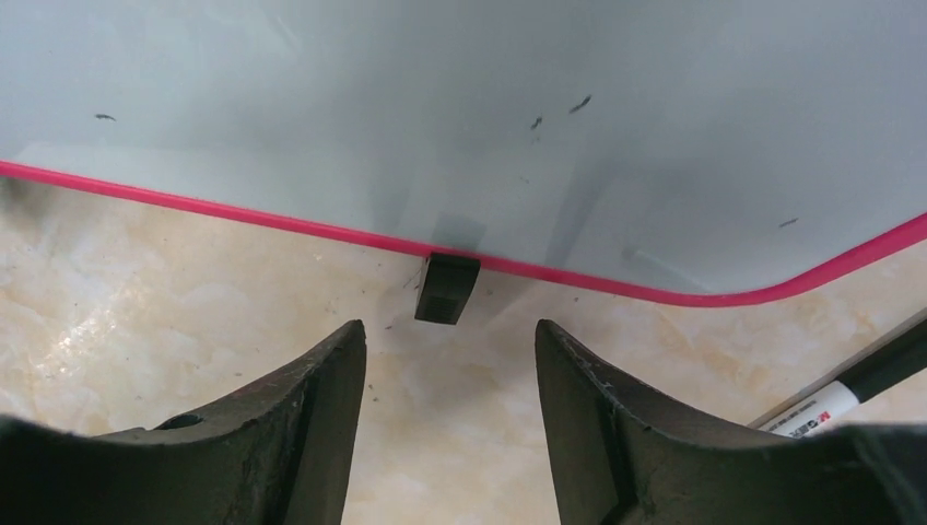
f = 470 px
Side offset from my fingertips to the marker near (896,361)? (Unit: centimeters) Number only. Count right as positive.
16.0
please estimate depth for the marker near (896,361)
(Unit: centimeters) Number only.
16.8
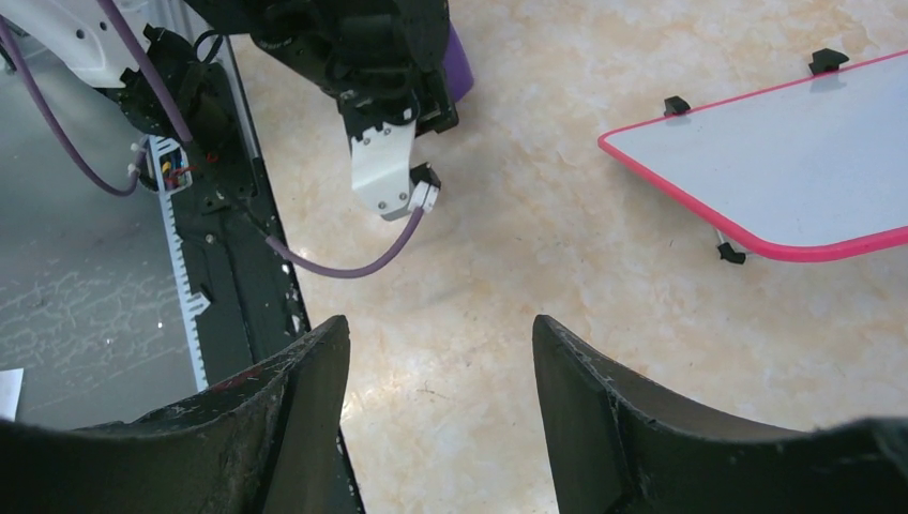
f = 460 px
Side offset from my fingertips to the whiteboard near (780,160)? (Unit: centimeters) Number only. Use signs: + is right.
20.7
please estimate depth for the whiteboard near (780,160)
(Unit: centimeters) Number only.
28.5
